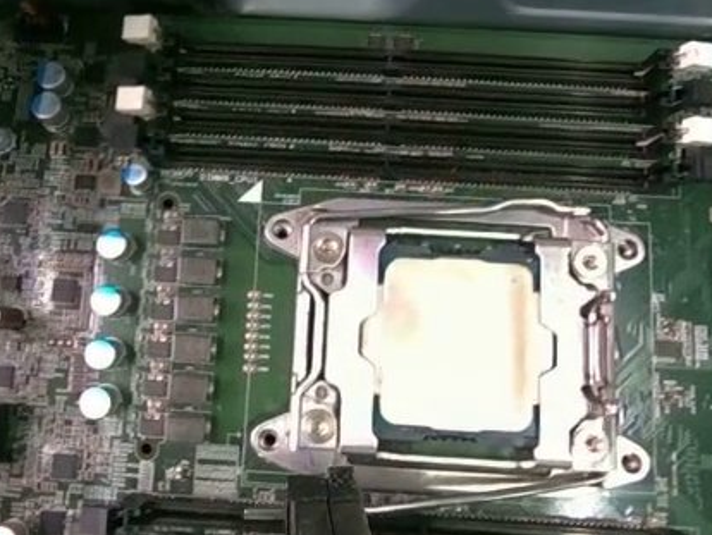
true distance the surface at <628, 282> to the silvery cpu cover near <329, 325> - 8.2 cm.
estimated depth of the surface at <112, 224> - 18.3 cm.
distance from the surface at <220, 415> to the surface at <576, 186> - 11.5 cm.
